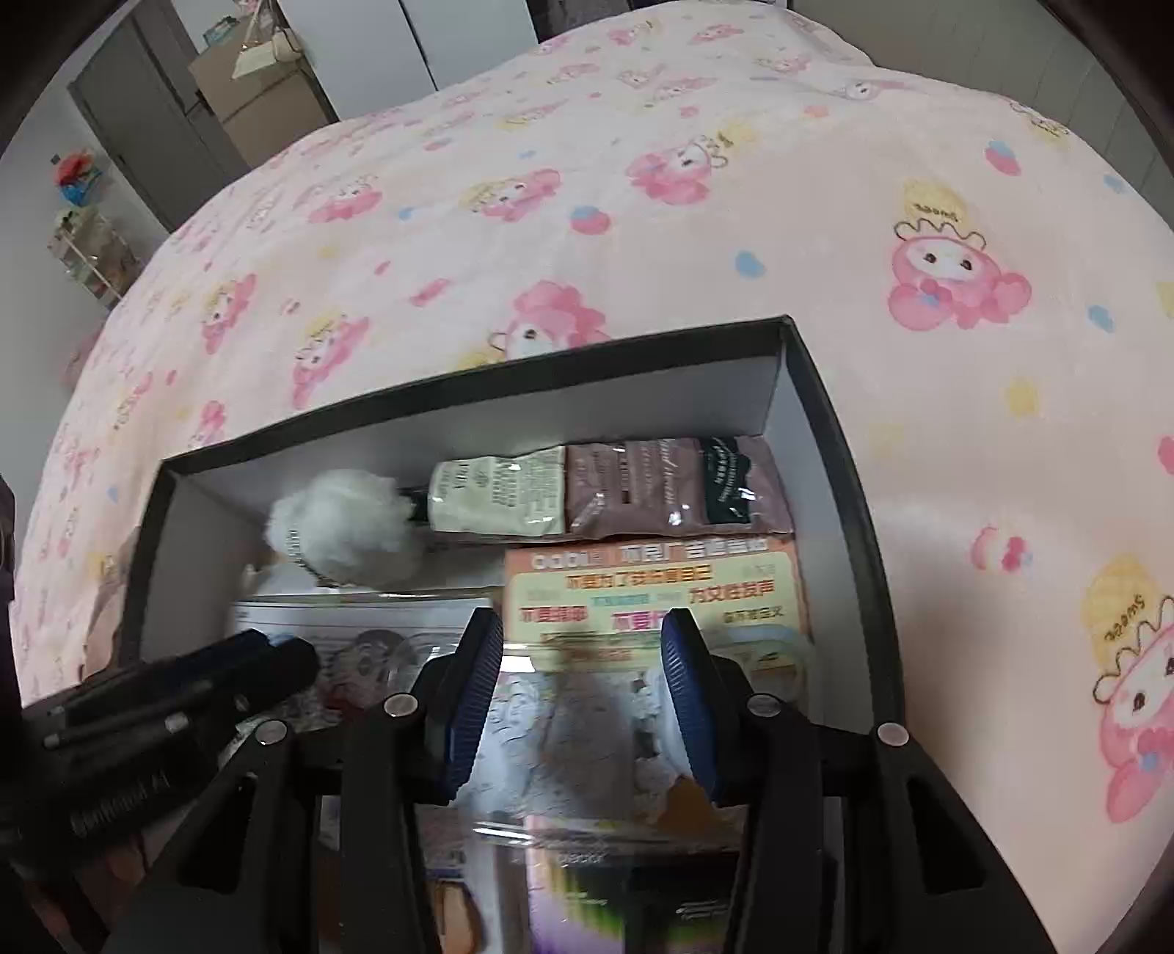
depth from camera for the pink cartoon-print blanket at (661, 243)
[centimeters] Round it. 23 centimetres
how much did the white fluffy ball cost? Can't tell its price from a photo.
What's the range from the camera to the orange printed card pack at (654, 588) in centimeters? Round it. 15 centimetres
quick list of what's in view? open box, white fluffy ball, packets, printed cards, clear plastic item, cartoon-print bedding, gripper
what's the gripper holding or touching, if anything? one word unclear
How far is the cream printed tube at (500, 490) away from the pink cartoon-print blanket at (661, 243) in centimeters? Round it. 18 centimetres
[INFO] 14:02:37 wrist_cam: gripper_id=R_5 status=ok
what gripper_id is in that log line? R_5
